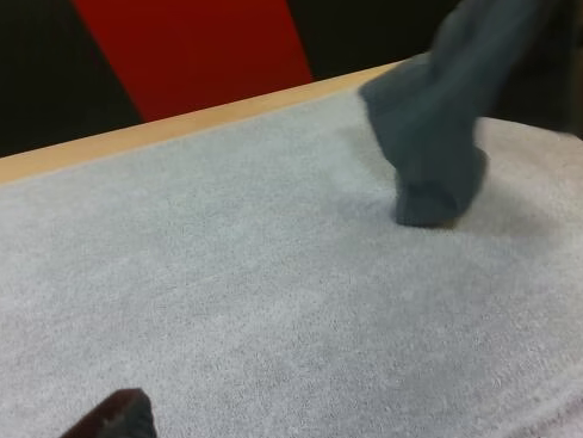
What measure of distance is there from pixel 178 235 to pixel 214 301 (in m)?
0.08

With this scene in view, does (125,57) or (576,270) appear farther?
(125,57)

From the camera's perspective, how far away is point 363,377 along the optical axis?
50.3 centimetres

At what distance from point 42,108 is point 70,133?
0.06m

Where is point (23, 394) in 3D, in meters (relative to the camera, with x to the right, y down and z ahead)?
(-0.173, 0.113, 0.486)

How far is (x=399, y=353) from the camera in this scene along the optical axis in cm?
52.0

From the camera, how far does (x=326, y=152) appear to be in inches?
28.10

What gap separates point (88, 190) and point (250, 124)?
0.18 metres

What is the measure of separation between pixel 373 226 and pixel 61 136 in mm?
628

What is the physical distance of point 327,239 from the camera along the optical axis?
61.4cm

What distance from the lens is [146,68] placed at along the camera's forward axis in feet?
3.57

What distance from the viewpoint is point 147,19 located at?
104.4 cm

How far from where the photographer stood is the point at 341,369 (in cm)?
50.8

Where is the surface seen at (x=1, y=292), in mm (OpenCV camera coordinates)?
(-212, 54, 552)

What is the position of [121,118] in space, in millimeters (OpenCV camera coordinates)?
(-258, -152, 1122)

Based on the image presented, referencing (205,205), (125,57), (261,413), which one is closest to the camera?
(261,413)

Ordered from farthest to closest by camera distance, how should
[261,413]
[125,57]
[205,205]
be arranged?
[125,57], [205,205], [261,413]

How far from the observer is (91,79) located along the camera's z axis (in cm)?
105.5

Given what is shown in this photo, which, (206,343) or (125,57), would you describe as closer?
(206,343)

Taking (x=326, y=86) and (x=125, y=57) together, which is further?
(x=125, y=57)

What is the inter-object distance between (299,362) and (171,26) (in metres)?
0.70

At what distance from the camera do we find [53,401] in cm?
48.2

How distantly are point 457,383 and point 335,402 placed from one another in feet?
0.28
